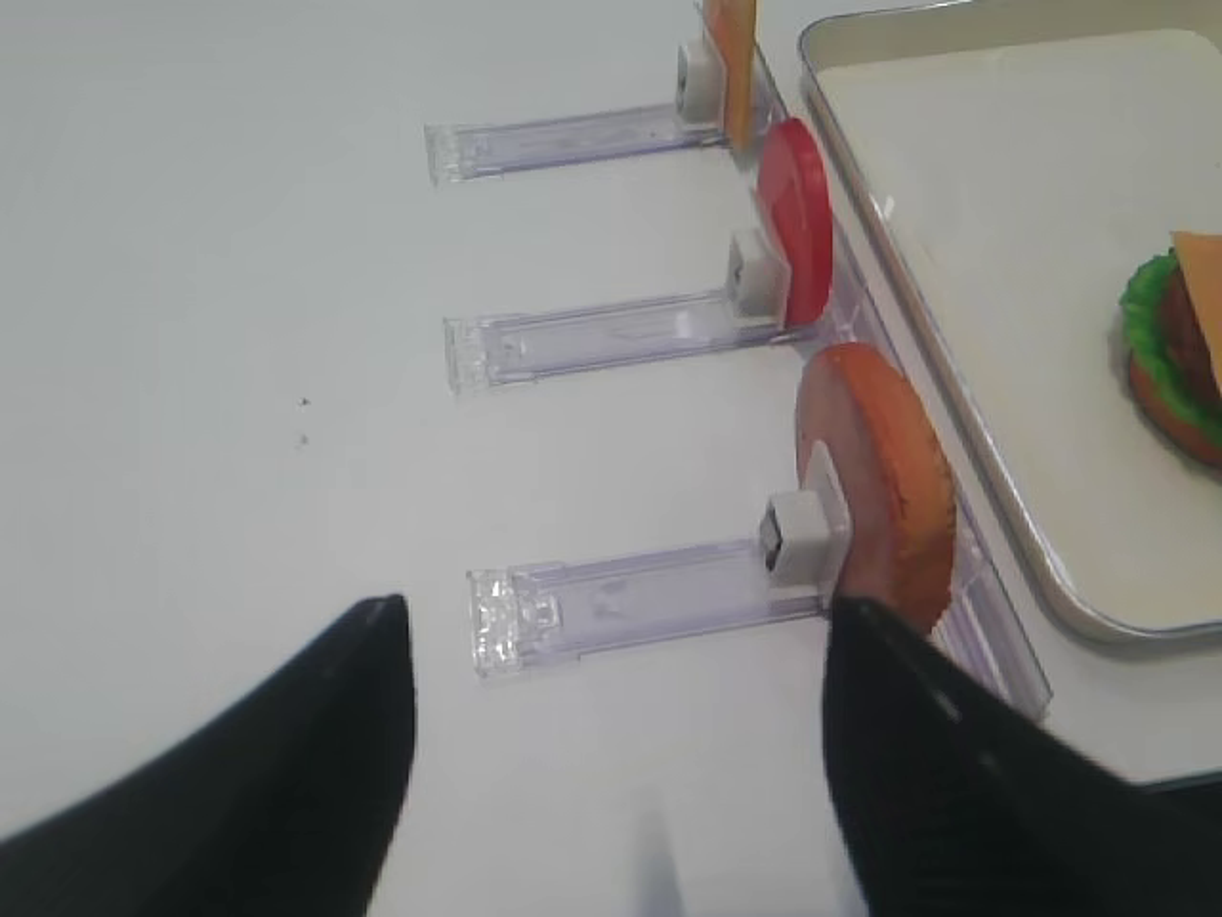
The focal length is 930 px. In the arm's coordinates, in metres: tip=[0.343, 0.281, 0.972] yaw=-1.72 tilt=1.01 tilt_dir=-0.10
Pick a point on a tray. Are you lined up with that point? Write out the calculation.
Tray: at (1024, 148)
Where the gripper would land if lowered vertically: (660, 906)
Error right in the image ≈ 0.196 m
Error up in the image ≈ 0.342 m
Image right, in the arm's axes = (cos(yaw), sin(yaw)) = (cos(-1.72), sin(-1.72)) = (-0.149, -0.989)
Image up, in the arm's axes = (-sin(yaw), cos(yaw)) = (0.989, -0.149)
Move = error right × image right + error up × image up = 0.196 × (-0.149, -0.989) + 0.342 × (0.989, -0.149) = (0.309, -0.245) m
New position = tip + move = (0.343, 0.281) + (0.309, -0.245) = (0.652, 0.036) m
Length of the move = √(0.309² + (-0.245)²) = 0.394 m
Lined up (within 0.02 m)? 0.394 ≥ 0.02, so no
